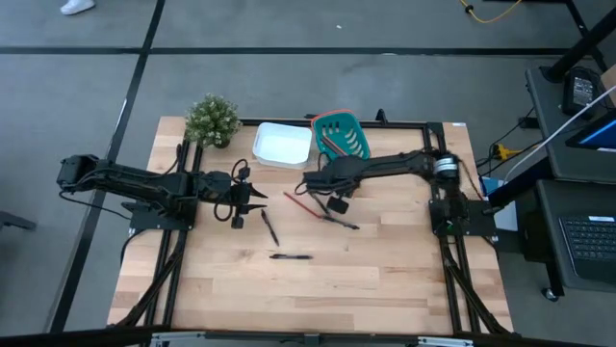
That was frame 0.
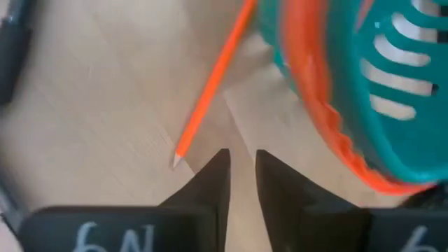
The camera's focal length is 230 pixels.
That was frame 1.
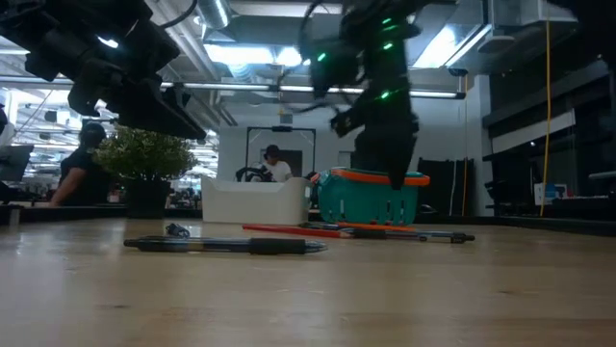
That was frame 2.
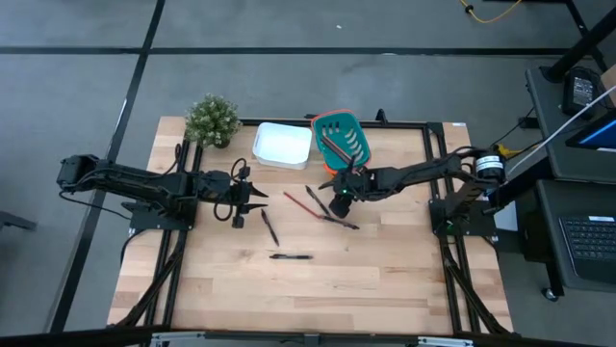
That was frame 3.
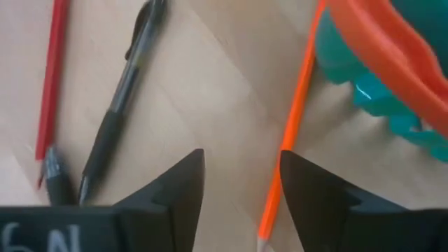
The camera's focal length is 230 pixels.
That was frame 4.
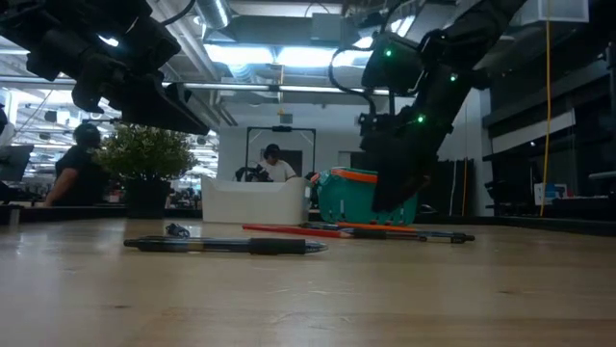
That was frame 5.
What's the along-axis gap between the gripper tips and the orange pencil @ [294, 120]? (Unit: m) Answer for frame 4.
Looks like 0.034 m.

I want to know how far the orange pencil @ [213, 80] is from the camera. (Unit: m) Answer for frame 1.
Approximately 0.156 m.

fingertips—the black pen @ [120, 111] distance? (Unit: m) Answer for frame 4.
It measures 0.079 m.

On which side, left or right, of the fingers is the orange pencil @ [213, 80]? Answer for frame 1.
I'd say left.

